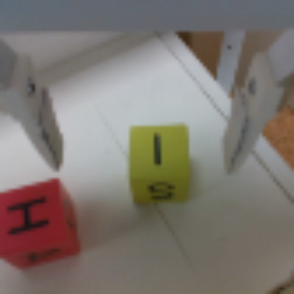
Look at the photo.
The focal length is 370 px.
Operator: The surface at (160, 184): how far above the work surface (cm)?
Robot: Its height is 2.7 cm.
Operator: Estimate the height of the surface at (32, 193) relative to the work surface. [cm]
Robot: Its height is 3.5 cm.
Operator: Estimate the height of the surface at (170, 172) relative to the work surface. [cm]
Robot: Its height is 3.5 cm.
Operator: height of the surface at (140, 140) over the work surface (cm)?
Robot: Its height is 3.5 cm.
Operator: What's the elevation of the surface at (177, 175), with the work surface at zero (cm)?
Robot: It's 3.5 cm up.
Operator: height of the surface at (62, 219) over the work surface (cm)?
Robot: It's 3.5 cm up.
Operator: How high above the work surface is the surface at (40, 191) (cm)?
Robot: It's 3.5 cm up.
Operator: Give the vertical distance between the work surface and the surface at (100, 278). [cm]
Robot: It's 0.0 cm up.
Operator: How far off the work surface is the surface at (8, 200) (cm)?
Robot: It's 3.5 cm up.
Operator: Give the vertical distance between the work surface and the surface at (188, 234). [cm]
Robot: Its height is 0.0 cm.
